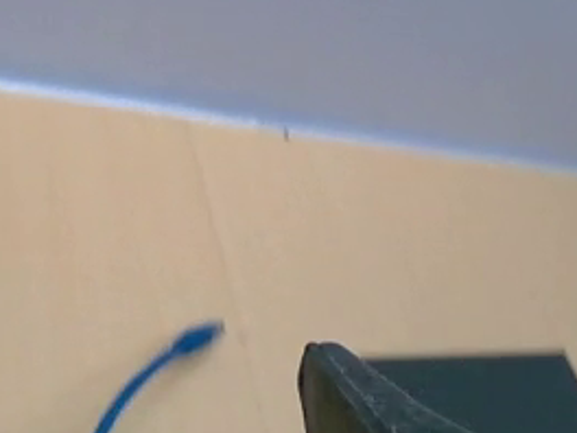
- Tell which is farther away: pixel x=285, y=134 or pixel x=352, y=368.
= pixel x=285, y=134
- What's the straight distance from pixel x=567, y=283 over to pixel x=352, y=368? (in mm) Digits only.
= 548
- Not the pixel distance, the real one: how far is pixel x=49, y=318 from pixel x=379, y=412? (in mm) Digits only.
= 348
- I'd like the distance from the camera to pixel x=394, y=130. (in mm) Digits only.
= 653
